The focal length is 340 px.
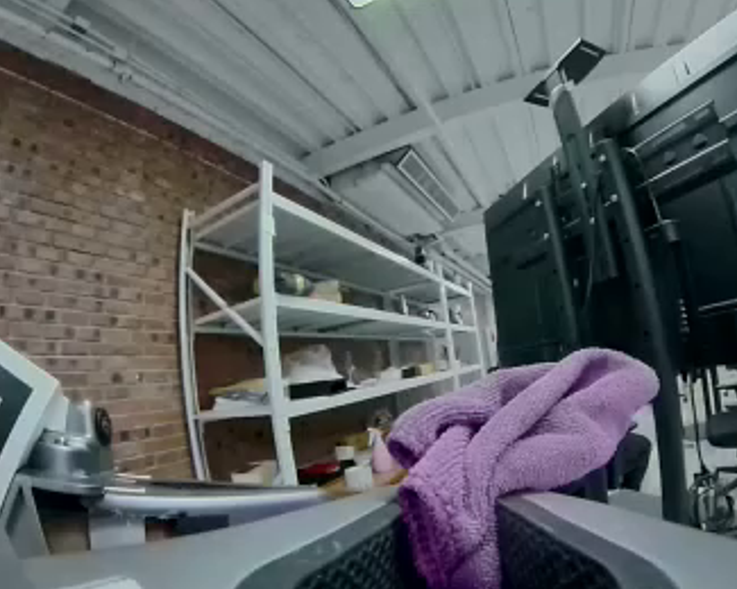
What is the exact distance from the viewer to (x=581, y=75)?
72.2 centimetres

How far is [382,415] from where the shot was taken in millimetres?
2687

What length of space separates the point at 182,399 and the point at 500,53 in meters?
2.621

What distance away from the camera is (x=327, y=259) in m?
2.252

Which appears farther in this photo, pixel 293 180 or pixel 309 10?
pixel 293 180

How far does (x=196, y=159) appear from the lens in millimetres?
1920

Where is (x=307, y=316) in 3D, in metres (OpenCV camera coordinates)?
(-0.297, 0.103, 1.700)

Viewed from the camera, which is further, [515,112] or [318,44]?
[515,112]

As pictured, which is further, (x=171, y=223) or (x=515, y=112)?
(x=515, y=112)

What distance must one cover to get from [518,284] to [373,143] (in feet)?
6.140

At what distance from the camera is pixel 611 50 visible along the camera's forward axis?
5.329ft

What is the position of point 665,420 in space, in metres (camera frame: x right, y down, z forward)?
(0.504, 0.223, 0.428)

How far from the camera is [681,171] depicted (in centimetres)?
43.0

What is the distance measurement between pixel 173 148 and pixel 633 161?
6.896 feet

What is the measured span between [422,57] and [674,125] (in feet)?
6.176

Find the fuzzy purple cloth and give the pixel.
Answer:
(497,463)

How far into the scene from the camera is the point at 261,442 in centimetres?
188.5

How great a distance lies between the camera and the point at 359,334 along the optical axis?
2.759 meters
